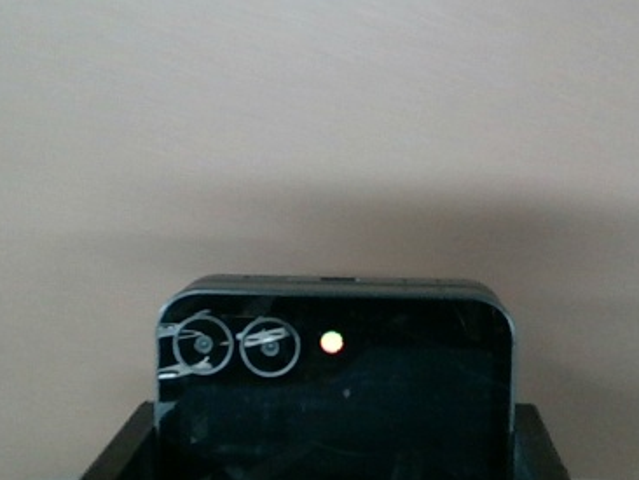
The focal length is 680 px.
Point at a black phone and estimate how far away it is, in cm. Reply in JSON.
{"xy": [334, 411], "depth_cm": 13.1}
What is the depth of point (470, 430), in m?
0.132
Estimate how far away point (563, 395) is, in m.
0.209
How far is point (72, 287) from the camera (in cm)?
21.2
